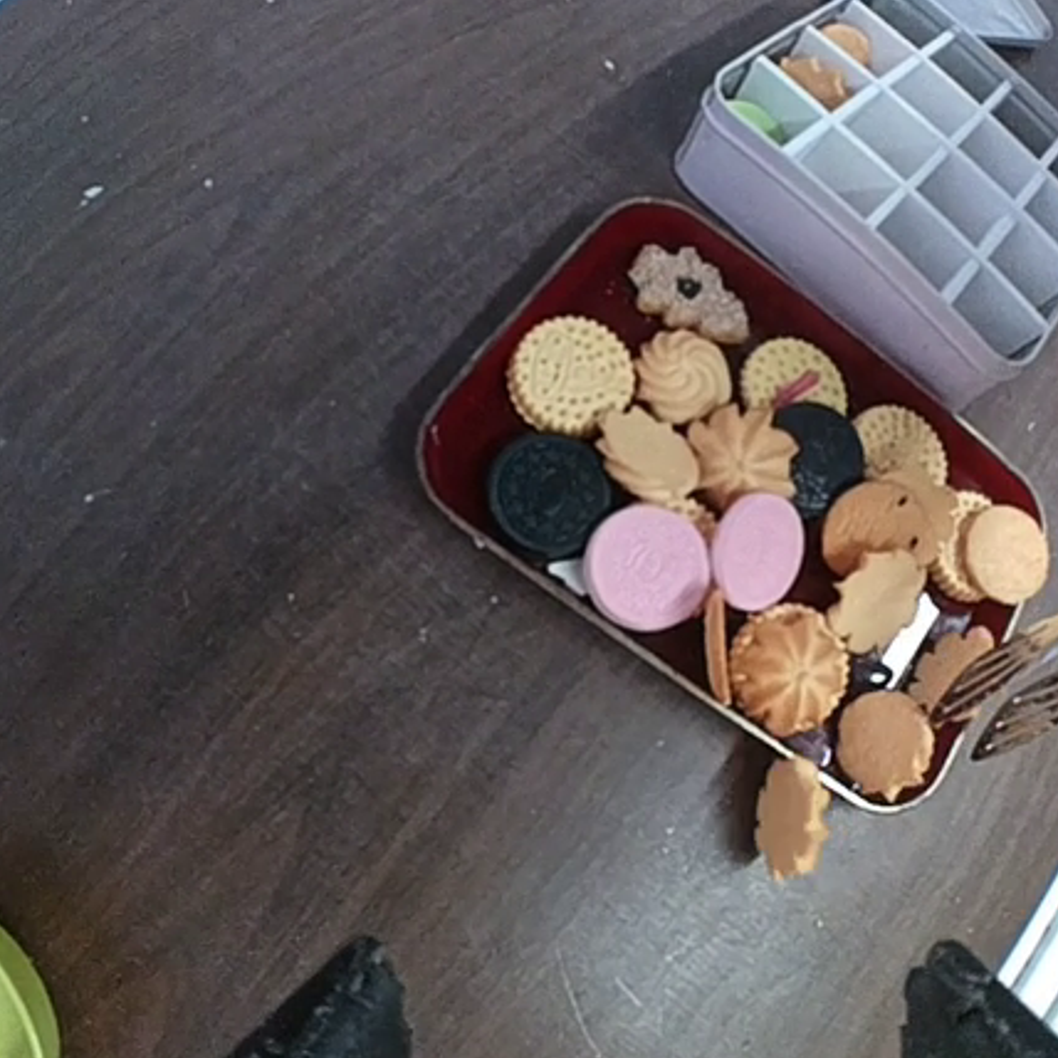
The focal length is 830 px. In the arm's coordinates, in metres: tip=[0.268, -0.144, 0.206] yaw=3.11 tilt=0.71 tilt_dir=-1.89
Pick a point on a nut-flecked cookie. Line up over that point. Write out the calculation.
Nut-flecked cookie: pixel (787, 656)
Where the gripper would land: (520, 842)
Offset right in the picture: about 0.091 m
Offset up in the picture: about 0.067 m
Picture right, in the arm's axes = (cos(yaw), sin(yaw)) = (cos(3.11), sin(3.11)) = (-1.000, 0.032)
Picture up, in the arm's axes = (-sin(yaw), cos(yaw)) = (-0.032, -1.000)
Move = offset right * picture right + offset up * picture up = 0.091 * (-1.000, 0.032) + 0.067 * (-0.032, -1.000) = (-0.093, -0.064) m
Goal = tip + move = (0.268, -0.144) + (-0.093, -0.064) = (0.175, -0.208) m
Distance to move = sqrt((-0.093)^2 + (-0.064)^2) = 0.113 m
Lined up before moving (within 0.02 m)? 0.113 >= 0.02, so no
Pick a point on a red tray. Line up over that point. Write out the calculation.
Red tray: pixel (473, 421)
Where the gripper would land: (520, 842)
Offset right in the picture: about -0.024 m
Offset up in the picture: about 0.151 m
Picture right, in the arm's axes = (cos(yaw), sin(yaw)) = (cos(3.11), sin(3.11)) = (-1.000, 0.032)
Picture up, in the arm's axes = (-sin(yaw), cos(yaw)) = (-0.032, -1.000)
Move = offset right * picture right + offset up * picture up = -0.024 * (-1.000, 0.032) + 0.151 * (-0.032, -1.000) = (0.019, -0.152) m
Goal = tip + move = (0.268, -0.144) + (0.019, -0.152) = (0.287, -0.296) m
Distance to move = sqrt(0.019^2 + (-0.152)^2) = 0.153 m
Lined up before moving (within 0.02 m)? 0.153 >= 0.02, so no
